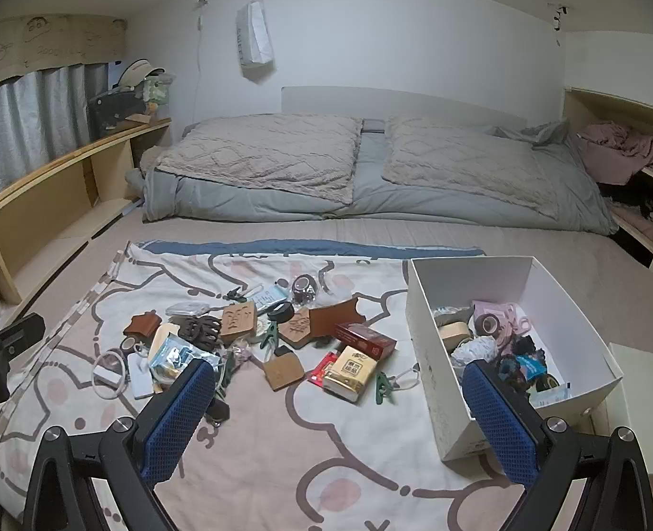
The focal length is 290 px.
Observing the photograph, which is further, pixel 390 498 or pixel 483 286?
pixel 483 286

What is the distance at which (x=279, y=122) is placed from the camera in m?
1.037

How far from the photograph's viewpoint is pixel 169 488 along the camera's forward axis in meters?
0.241

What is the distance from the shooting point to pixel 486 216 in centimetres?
85.7

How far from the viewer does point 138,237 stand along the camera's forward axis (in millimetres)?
792

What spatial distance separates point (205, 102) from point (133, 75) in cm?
37.9

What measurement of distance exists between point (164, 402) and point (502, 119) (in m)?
1.508

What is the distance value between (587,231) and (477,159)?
554mm

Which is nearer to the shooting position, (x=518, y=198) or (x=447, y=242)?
(x=447, y=242)

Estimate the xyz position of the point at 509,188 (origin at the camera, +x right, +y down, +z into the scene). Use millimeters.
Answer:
(627, -272, 849)

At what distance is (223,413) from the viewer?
33.9cm

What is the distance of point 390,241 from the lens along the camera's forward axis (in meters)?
0.790

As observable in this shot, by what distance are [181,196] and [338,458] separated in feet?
2.870

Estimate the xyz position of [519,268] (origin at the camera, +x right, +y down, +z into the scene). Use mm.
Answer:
(369, 3, 476)

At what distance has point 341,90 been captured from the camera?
3.552 ft

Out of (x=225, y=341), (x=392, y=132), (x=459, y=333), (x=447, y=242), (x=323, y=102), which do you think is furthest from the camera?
(x=323, y=102)

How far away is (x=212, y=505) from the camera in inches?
9.10

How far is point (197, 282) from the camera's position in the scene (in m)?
0.599

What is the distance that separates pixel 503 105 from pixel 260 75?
1.107 meters

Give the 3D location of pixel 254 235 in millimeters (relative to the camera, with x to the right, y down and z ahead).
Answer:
(-204, -87, 820)

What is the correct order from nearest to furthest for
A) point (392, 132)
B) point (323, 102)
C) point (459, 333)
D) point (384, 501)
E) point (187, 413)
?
point (187, 413), point (384, 501), point (459, 333), point (392, 132), point (323, 102)

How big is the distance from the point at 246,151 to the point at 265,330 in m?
0.682

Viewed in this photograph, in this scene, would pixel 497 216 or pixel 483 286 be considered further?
pixel 497 216
